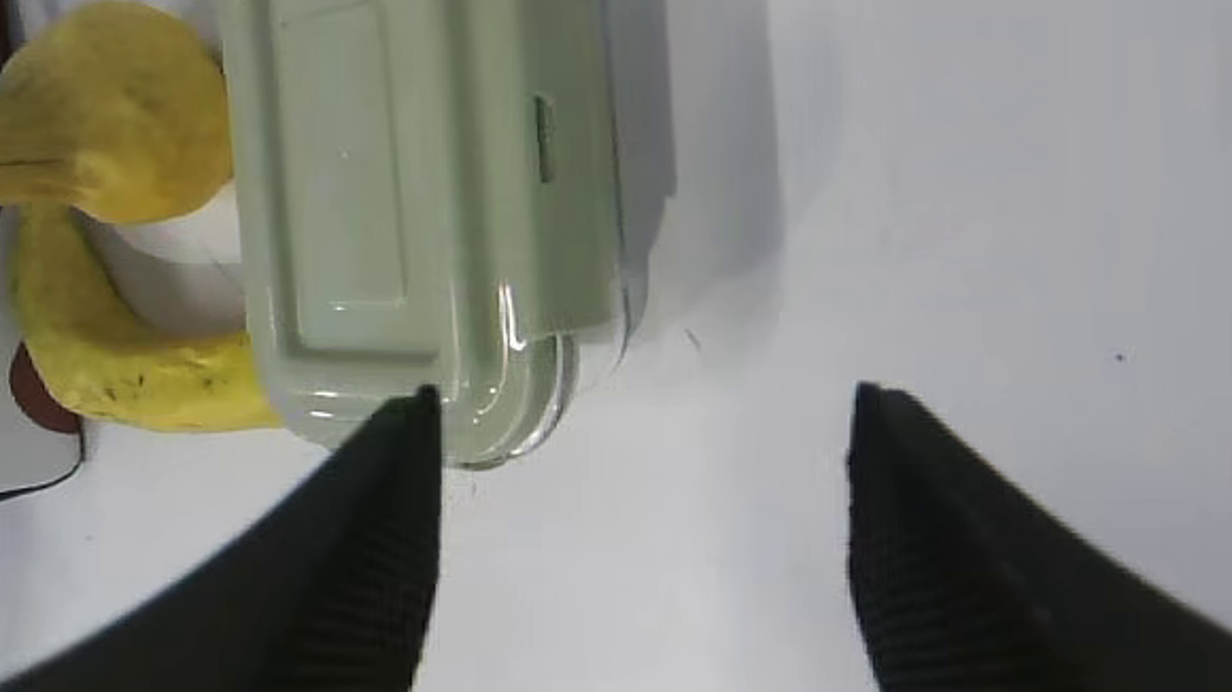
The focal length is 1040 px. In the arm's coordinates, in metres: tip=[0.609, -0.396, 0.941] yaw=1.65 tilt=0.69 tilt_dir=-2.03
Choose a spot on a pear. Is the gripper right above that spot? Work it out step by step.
Pear: at (103, 122)
Spot straight below the gripper: (962, 311)
Gap right in the image ≈ -0.249 m
Gap up in the image ≈ 0.042 m
Image right, in the arm's axes = (cos(yaw), sin(yaw)) = (cos(1.65), sin(1.65)) = (-0.079, 0.997)
Image up, in the arm's axes = (-sin(yaw), cos(yaw)) = (-0.997, -0.079)
Move = gap right * image right + gap up * image up = -0.249 * (-0.079, 0.997) + 0.042 * (-0.997, -0.079) = (-0.022, -0.252) m
Target = tip + move = (0.609, -0.396) + (-0.022, -0.252) = (0.587, -0.648) m
Length of the move = sqrt((-0.022)^2 + (-0.252)^2) = 0.253 m
Lined up (within 0.02 m)? 0.253 >= 0.02, so no
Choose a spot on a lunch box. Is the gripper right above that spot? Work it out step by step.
Lunch box: at (423, 130)
Spot straight below the gripper: (962, 311)
Gap right in the image ≈ -0.101 m
Gap up in the image ≈ 0.038 m
Image right, in the arm's axes = (cos(yaw), sin(yaw)) = (cos(1.65), sin(1.65)) = (-0.079, 0.997)
Image up, in the arm's axes = (-sin(yaw), cos(yaw)) = (-0.997, -0.079)
Move = gap right * image right + gap up * image up = -0.101 * (-0.079, 0.997) + 0.038 * (-0.997, -0.079) = (-0.030, -0.104) m
Target = tip + move = (0.609, -0.396) + (-0.030, -0.104) = (0.579, -0.500) m
Length of the move = sqrt((-0.030)^2 + (-0.104)^2) = 0.108 m
Lined up (within 0.02 m)? 0.108 >= 0.02, so no
